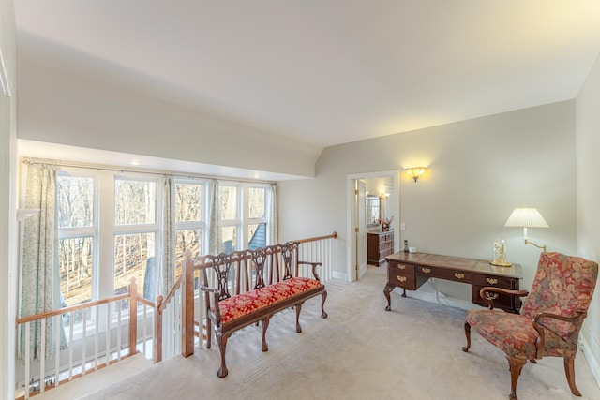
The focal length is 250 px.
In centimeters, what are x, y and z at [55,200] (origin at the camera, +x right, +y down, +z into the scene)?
(-328, 0, 333)

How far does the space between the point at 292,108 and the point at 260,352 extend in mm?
2808

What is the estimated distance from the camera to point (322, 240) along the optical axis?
4.89m

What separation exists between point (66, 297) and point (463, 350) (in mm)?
5136

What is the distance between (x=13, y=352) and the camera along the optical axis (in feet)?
6.81

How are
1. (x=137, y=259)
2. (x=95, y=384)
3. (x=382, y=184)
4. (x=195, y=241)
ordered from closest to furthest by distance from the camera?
(x=95, y=384) < (x=137, y=259) < (x=195, y=241) < (x=382, y=184)

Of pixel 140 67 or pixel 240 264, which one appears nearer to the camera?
pixel 140 67

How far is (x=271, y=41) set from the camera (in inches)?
72.3

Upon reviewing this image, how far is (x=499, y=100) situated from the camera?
9.57ft

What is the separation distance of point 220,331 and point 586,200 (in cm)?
378

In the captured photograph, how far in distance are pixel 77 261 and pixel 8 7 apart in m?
3.51

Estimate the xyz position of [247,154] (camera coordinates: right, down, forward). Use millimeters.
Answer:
(-854, -740, 4000)

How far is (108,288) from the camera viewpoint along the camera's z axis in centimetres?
383

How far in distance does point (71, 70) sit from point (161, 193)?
246 centimetres

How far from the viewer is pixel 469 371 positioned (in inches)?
88.6

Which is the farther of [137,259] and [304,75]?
[137,259]

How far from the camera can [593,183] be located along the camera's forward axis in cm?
221

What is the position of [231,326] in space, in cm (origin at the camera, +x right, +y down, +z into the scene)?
(-65, 120, 236)

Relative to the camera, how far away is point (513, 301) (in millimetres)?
2564

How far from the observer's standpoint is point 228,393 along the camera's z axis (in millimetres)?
2018

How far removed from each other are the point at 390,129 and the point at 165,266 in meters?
4.43

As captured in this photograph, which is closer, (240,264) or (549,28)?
(549,28)

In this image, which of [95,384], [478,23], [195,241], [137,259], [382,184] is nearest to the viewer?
[478,23]
